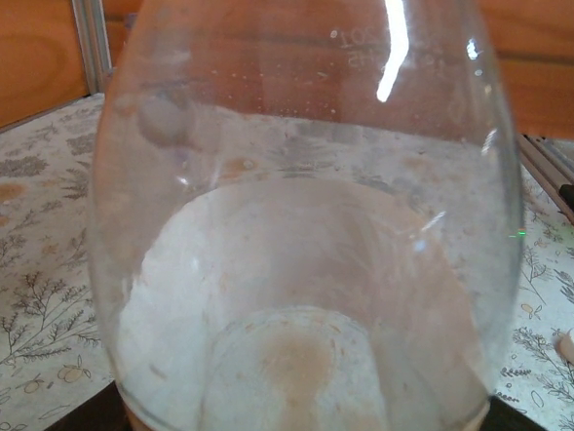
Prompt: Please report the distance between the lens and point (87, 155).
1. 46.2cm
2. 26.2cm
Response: 1.

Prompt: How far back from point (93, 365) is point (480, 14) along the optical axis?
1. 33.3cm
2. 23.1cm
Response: 1.

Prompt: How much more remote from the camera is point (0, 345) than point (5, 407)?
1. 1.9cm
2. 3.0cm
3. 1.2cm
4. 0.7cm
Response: 2.

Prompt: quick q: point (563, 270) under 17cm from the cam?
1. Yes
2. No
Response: 2.

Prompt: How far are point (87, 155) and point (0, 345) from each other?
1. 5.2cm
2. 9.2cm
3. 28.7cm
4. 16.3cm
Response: 3.

